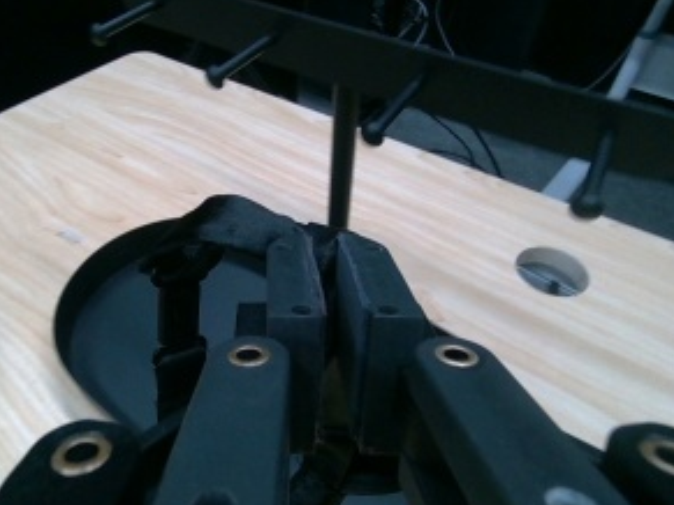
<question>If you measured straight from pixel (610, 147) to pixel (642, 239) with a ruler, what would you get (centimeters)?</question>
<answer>Around 28.6 centimeters, point to point.</answer>
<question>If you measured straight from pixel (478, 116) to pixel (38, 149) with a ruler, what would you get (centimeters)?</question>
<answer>Around 43.9 centimeters, point to point.</answer>
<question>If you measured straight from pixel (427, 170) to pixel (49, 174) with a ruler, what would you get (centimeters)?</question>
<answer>Around 34.3 centimeters, point to point.</answer>
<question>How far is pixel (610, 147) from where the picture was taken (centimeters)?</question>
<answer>I'd estimate 16.9 centimeters.</answer>
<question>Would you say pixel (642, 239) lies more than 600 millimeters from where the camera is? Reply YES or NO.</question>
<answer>NO</answer>
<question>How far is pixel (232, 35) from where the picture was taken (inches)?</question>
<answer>It's roughly 8.7 inches from the lens.</answer>
